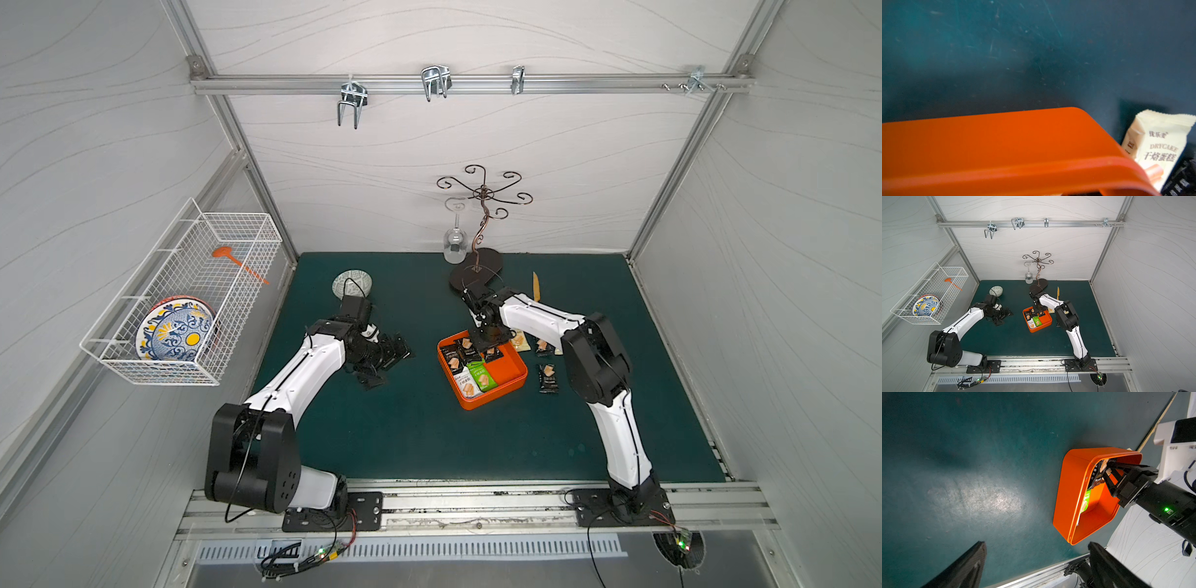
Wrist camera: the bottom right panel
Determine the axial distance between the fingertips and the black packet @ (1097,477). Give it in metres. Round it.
0.15 metres
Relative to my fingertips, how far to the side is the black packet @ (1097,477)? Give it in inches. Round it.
5 inches to the right
